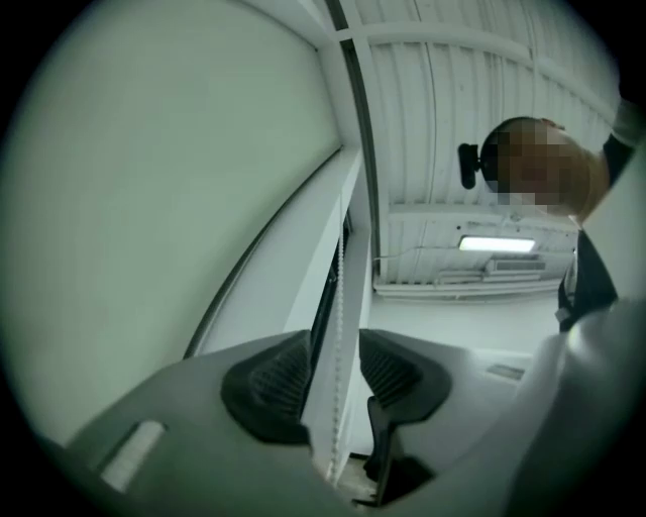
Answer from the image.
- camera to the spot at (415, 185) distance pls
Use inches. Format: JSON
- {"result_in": 52.3}
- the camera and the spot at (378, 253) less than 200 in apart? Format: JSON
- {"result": true}
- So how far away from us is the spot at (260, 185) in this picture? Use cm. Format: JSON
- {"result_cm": 32.6}
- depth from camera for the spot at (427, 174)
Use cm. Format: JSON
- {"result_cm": 121.2}
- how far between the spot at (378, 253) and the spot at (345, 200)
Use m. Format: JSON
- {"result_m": 1.657}
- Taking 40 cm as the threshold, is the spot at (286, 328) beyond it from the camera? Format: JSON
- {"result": false}
